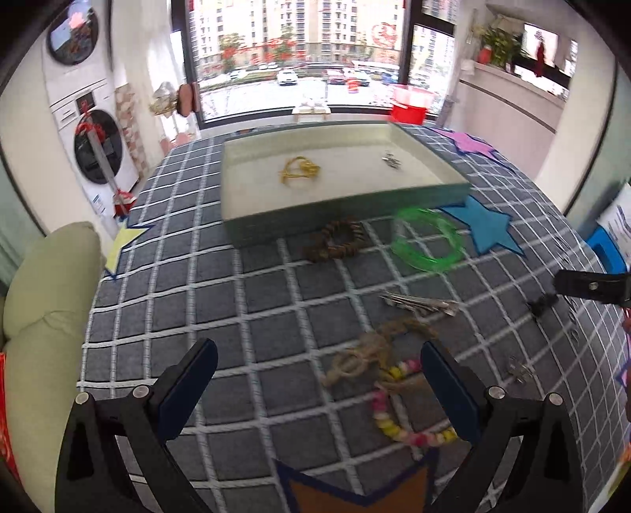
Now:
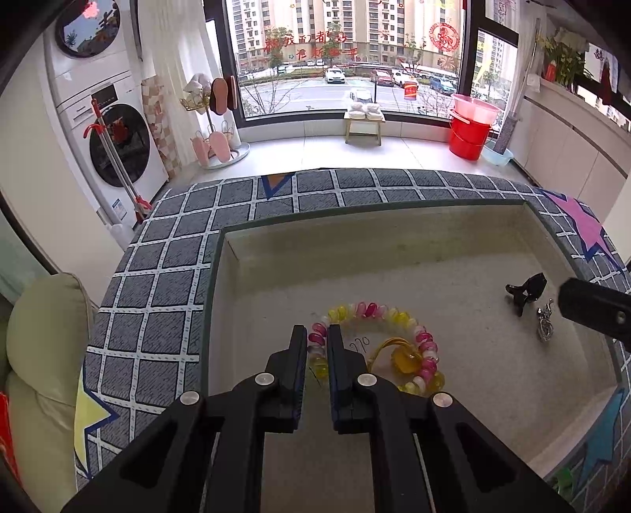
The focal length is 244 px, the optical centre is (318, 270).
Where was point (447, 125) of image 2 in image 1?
[390, 112]
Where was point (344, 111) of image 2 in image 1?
[292, 108]
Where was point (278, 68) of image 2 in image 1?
[231, 73]
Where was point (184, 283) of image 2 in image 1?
[199, 171]
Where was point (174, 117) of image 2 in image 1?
[143, 122]
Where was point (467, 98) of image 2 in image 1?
[405, 86]
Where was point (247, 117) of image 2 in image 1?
[205, 120]
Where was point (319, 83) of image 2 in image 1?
[271, 86]
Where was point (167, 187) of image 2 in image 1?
[138, 184]
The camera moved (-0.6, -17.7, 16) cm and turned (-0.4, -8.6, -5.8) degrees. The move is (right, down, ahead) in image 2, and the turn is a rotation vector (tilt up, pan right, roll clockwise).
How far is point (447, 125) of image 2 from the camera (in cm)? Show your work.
In image 1: (390, 112)
Lens distortion: too large to triangulate
Depth ≈ 145.6 cm
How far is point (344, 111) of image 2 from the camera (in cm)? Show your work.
In image 1: (292, 108)
Lens distortion: too large to triangulate
Depth ≈ 148.9 cm
